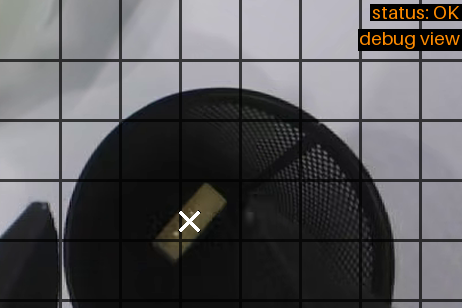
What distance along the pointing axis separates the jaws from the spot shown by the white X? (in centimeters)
8.2 cm
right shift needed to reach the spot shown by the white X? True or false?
true
